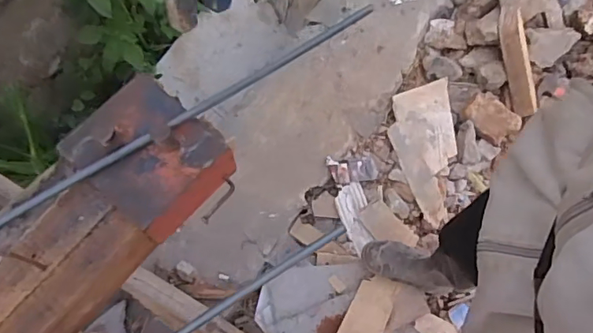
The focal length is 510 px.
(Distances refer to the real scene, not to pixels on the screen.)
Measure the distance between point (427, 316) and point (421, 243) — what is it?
0.627ft

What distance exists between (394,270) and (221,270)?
0.447 m

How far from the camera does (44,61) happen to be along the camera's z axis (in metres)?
1.701

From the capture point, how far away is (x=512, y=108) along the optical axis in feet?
4.765

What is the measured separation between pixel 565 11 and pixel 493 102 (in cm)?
37.0

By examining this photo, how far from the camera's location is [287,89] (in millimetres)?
1498

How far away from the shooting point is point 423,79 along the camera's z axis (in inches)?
60.13

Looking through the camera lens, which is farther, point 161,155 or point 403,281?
point 403,281

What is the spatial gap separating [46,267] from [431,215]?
1.163 meters

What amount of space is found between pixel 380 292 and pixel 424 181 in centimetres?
34.0

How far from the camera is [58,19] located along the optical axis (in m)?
1.675

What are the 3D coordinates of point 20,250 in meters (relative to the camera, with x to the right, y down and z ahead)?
(-0.202, 0.062, 0.377)

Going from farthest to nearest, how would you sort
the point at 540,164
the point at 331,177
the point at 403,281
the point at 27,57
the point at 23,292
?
the point at 27,57 > the point at 331,177 > the point at 403,281 > the point at 540,164 > the point at 23,292

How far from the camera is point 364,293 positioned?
1.291 meters

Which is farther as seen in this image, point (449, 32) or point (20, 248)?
point (449, 32)

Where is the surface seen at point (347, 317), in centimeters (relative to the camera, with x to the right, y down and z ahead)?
(12.7, 37.7, 126.2)

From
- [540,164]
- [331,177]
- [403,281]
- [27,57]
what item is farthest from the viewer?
[27,57]

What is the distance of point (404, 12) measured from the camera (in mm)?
1569

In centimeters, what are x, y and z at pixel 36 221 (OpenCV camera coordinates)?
(-19.4, 4.1, 38.6)

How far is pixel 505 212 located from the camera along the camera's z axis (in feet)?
1.520

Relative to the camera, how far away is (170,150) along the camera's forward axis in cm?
39.5

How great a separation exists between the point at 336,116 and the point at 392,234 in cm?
36.8
